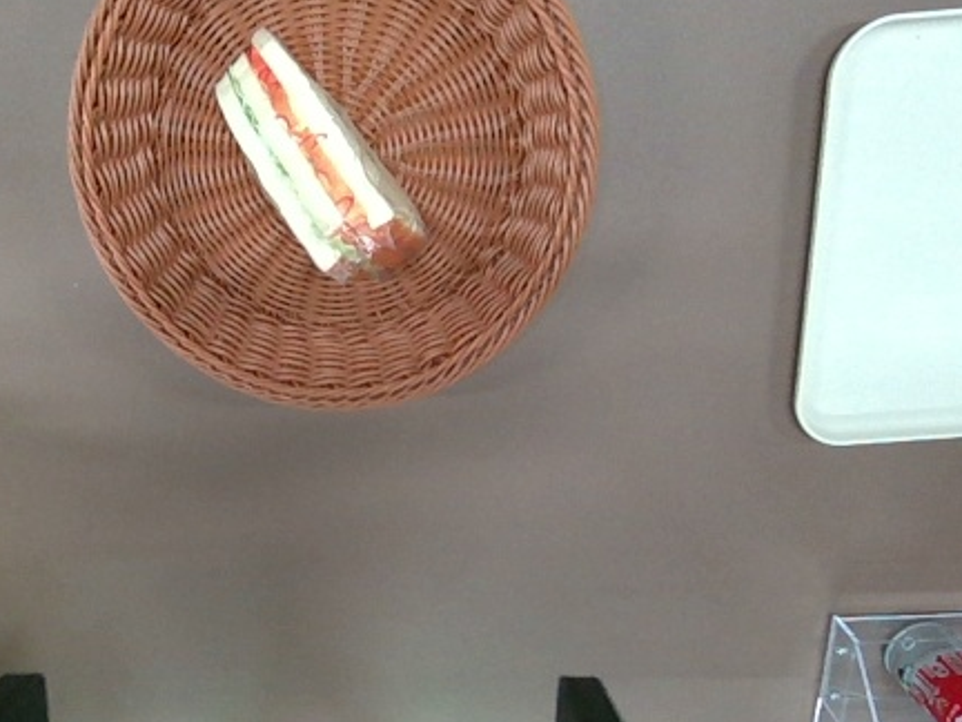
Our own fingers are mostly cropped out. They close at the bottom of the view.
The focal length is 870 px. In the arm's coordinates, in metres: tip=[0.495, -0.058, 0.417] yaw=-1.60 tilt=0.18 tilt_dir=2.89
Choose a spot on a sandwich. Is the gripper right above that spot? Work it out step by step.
Sandwich: pixel (330, 188)
Spot straight below the gripper: (375, 278)
Error right in the image ≈ -0.019 m
Error up in the image ≈ 0.064 m
Image right, in the arm's axes = (cos(yaw), sin(yaw)) = (cos(-1.60), sin(-1.60)) = (-0.029, -1.000)
Image up, in the arm's axes = (-sin(yaw), cos(yaw)) = (1.000, -0.029)
Move = error right × image right + error up × image up = -0.019 × (-0.029, -1.000) + 0.064 × (1.000, -0.029) = (0.065, 0.017) m
New position = tip + move = (0.495, -0.058) + (0.065, 0.017) = (0.560, -0.041) m
Distance to move = √(0.065² + 0.017²) = 0.067 m
Lined up (within 0.02 m)? 0.067 ≥ 0.02, so no
